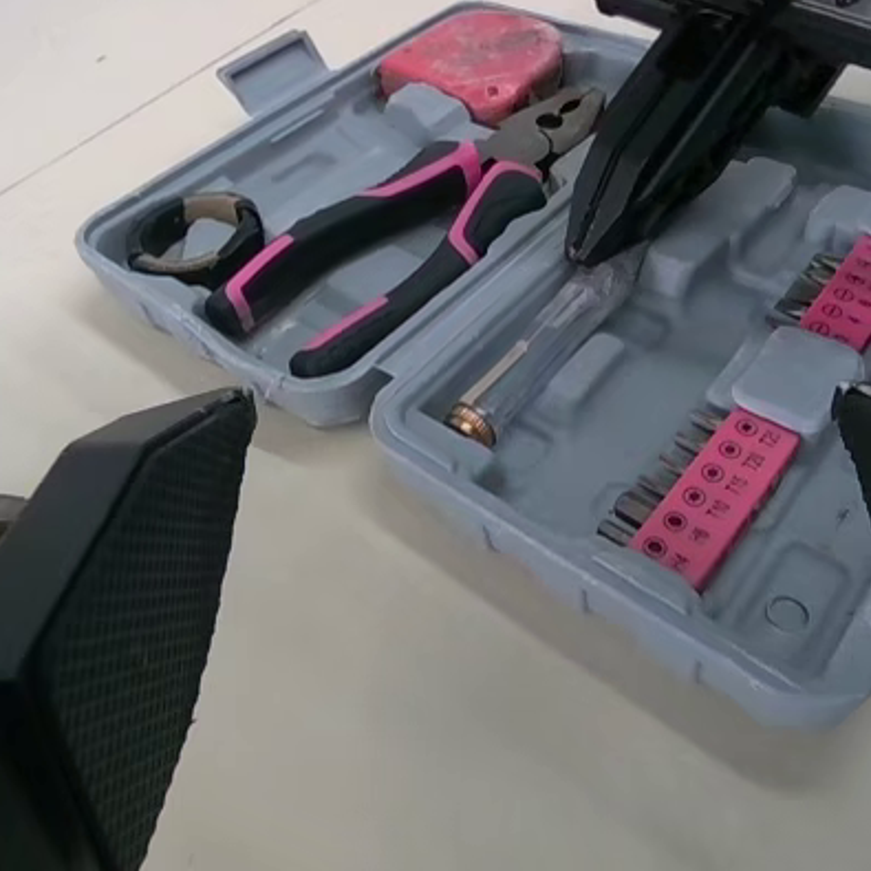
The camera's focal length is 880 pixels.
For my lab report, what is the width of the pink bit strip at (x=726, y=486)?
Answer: 1.7cm
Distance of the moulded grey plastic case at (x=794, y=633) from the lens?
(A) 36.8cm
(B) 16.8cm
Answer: B
